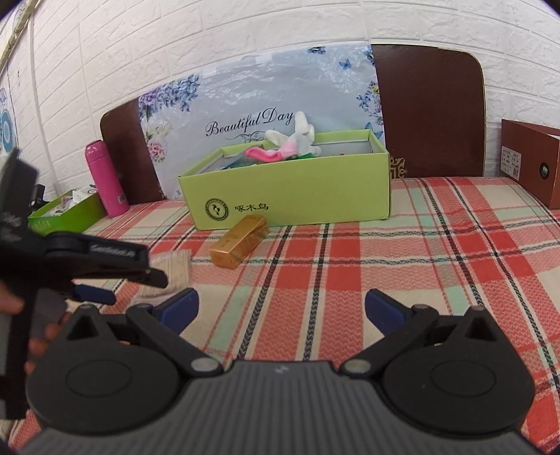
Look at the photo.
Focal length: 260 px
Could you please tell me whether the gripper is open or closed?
The gripper is open.
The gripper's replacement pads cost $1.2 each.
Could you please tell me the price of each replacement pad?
Each replacement pad costs $1.2.
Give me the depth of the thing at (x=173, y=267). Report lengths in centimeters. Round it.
30 cm from the camera.
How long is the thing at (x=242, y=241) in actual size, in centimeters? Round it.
It comes to about 9 cm.
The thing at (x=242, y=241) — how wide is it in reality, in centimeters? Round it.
Maybe 4 cm.
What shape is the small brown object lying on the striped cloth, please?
A rectangular block
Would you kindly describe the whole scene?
A black gripper reaches over a table covered with a red, white and blue-grey striped cloth. A large green box with pink and white items in it stands near the back, with a pink bottle and a smaller green container to the left and a dark brown box to the right. Behind them are a floral printed sheet, dark brown panels and a white brick wall.
